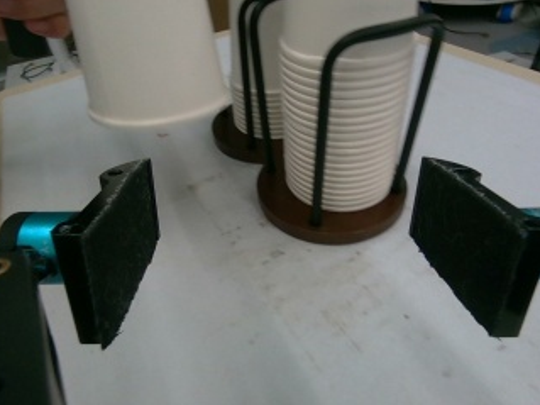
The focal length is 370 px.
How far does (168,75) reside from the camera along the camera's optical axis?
156 mm

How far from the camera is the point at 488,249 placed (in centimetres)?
8.2

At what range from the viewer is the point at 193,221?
0.264 meters

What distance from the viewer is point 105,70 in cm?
15.3

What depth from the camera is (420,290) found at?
212 mm

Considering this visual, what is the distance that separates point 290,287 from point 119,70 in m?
0.146

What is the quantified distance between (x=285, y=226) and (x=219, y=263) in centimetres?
5.0

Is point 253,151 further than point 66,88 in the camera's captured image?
No

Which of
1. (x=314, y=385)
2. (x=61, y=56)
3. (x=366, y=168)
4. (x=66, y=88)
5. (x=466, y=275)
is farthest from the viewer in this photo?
(x=61, y=56)

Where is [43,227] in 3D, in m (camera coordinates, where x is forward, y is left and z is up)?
(0.080, 0.051, -0.006)

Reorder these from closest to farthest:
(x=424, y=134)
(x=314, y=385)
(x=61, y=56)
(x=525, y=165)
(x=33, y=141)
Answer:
(x=314, y=385), (x=525, y=165), (x=424, y=134), (x=33, y=141), (x=61, y=56)

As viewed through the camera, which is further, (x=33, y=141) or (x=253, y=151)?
(x=33, y=141)

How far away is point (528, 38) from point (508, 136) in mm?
2418

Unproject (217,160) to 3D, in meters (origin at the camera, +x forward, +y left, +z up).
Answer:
(0.318, 0.046, 0.037)

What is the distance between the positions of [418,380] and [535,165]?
8.23 inches

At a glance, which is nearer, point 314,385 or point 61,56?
point 314,385

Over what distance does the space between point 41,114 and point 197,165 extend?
0.757 ft

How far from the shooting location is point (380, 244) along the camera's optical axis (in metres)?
0.239

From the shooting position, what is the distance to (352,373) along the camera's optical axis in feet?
0.587

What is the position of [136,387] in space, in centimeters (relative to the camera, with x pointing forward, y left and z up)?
(17.9, 6.6, -9.1)

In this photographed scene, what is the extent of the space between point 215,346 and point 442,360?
0.113m

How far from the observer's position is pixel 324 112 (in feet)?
0.604

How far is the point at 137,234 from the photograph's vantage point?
95 mm
